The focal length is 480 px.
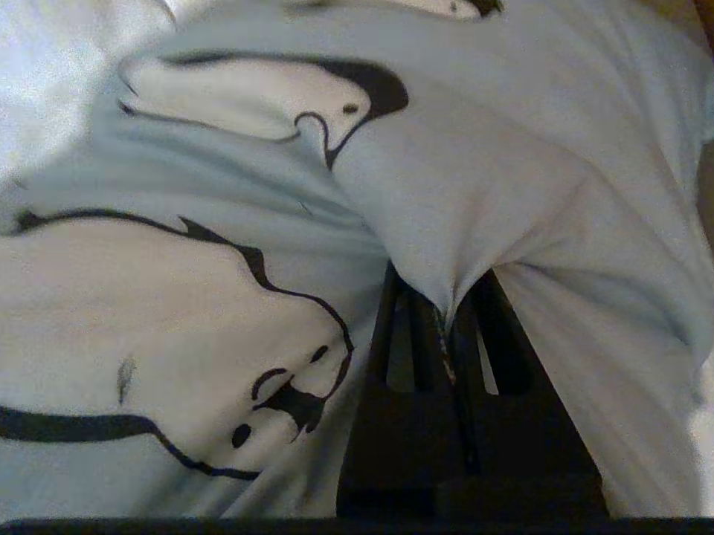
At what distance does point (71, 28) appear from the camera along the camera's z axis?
466 millimetres

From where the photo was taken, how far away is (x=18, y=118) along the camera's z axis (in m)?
0.47

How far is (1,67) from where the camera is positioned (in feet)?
1.49

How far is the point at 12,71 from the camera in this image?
45.6 cm

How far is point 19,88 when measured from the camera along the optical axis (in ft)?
1.52
